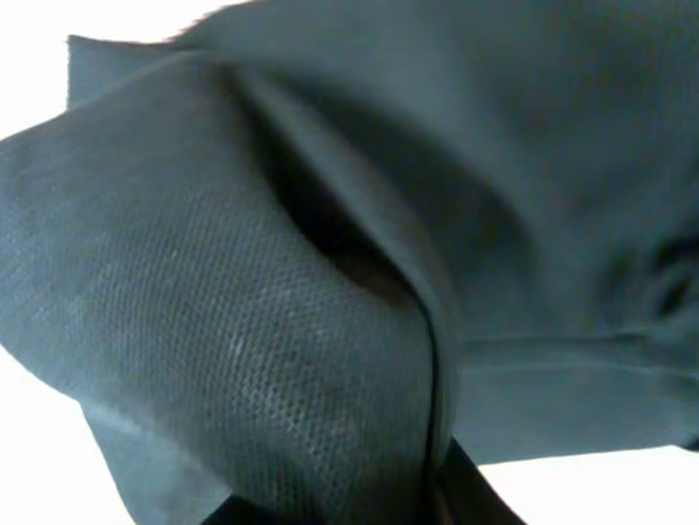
**What is the depth value of the spot at (x=303, y=61)?**
138 millimetres

**What's the camera's distance to the spot at (x=593, y=57)?**
134 millimetres

**Estimate the distance from the camera to the spot at (x=155, y=169).**
100 millimetres

**Distance of the spot at (x=342, y=50) from camera < 75 millimetres?**
no

**Find the depth of the spot at (x=274, y=438).**
72 millimetres

**How far into the scene is the spot at (x=286, y=346), counting from the camera?**
75 millimetres

**Depth of the spot at (x=667, y=305) from the viewer?**
167 millimetres

